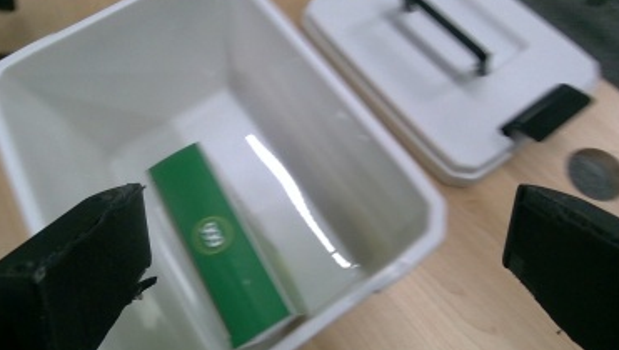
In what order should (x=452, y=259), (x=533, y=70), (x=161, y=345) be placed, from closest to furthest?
(x=161, y=345) < (x=452, y=259) < (x=533, y=70)

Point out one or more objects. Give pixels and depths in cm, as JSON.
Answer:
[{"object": "green box", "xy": [222, 250], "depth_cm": 25.1}, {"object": "small round grey disc", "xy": [596, 174], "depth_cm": 31.8}, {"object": "lid", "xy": [452, 67], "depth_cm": 32.5}]

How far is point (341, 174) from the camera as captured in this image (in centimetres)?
25.7

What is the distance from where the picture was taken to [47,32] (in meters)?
0.384

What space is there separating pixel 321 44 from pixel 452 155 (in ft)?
0.545

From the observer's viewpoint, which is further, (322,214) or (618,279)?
(322,214)

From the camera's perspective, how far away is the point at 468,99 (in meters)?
0.313

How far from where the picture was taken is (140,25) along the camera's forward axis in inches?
10.00

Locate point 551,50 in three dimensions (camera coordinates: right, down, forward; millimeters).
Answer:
(217, -111, 330)

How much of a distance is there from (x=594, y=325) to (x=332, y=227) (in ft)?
0.776

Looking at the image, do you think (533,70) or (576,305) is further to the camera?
(533,70)

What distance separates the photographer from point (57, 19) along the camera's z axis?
39.1 cm

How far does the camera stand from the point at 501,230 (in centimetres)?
30.1

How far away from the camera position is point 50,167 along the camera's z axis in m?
0.220

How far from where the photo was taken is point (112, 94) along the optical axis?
0.283 meters

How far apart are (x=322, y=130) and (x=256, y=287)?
0.377 feet

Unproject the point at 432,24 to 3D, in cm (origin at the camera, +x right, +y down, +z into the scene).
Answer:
(11.6, -14.2, 34.4)

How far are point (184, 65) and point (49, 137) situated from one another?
0.117 meters
